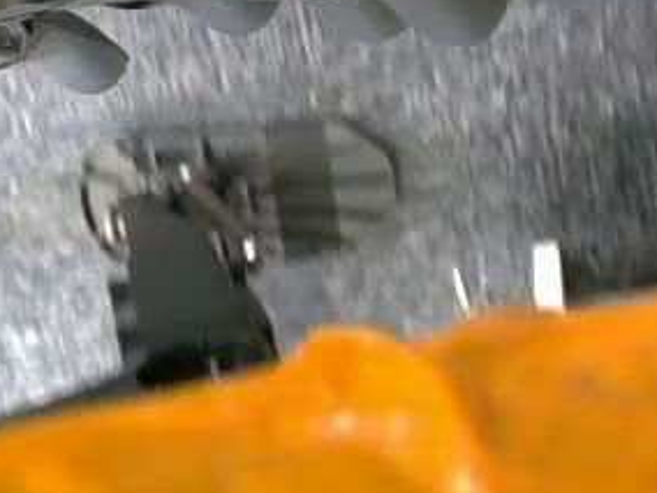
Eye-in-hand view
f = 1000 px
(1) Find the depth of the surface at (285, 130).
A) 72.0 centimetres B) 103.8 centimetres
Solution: A
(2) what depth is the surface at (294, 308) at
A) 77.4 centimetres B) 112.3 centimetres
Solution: A
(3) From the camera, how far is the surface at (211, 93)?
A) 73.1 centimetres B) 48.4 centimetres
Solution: A
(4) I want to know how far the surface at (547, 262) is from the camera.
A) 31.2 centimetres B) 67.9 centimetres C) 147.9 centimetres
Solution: B
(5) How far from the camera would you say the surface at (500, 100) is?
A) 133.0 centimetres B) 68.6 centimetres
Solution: B
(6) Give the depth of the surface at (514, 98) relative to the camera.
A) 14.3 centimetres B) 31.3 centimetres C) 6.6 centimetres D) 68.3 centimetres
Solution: D
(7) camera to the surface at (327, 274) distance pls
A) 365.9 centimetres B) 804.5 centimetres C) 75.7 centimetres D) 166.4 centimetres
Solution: C
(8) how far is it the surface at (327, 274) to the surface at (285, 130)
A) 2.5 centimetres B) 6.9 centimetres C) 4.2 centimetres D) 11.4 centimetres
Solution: D
